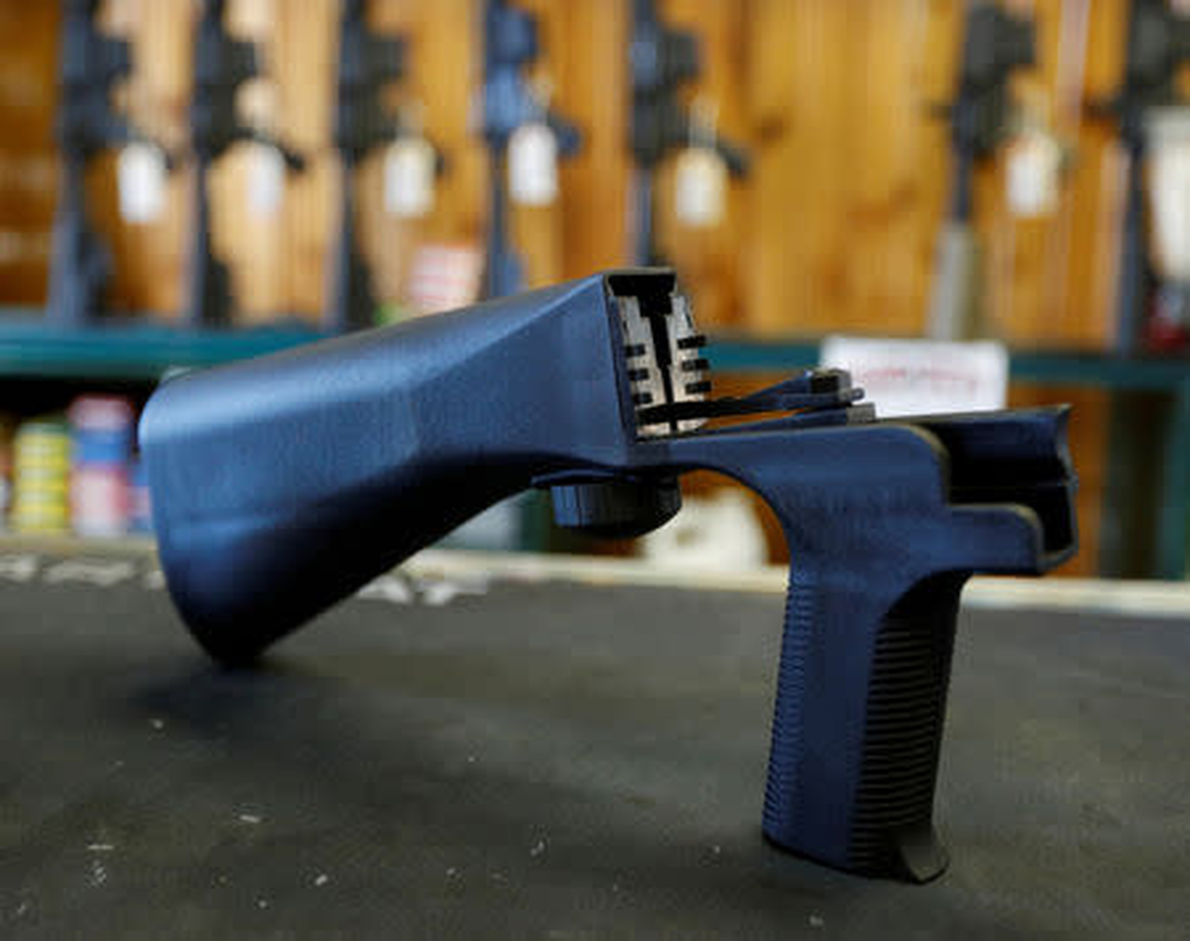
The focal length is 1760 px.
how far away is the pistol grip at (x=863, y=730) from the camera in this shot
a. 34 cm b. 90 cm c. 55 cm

c.

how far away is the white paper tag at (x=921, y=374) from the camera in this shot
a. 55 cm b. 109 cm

b.

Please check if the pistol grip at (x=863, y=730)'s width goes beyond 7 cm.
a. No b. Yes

a.

